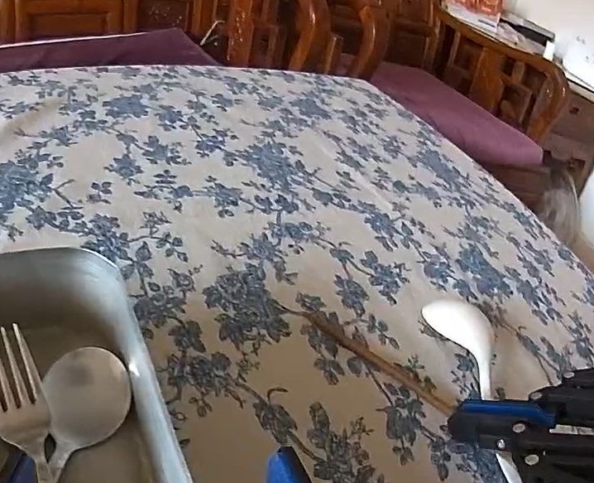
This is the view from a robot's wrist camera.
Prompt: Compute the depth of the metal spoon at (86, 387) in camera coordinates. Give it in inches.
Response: 8.3 inches or so.

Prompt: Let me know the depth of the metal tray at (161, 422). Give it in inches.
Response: About 6.8 inches.

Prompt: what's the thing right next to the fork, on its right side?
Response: a metal spoon

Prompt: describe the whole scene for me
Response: A table covered with a cream and blue floral cloth has a metal tray at the lower left holding a fork and a spoon. A white spoon and a thin brown stick lie on the cloth near the black and blue gripper at the lower right. Carved wooden seats with purple cushions stand behind the table.

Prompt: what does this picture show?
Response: A gripper over a floral-covered table with some utensils and a metal tray, with wooden seating in the background.

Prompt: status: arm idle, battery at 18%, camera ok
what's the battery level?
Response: 18%

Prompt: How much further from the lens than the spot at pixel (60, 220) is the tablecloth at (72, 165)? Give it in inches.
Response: It's 2.6 inches farther away.

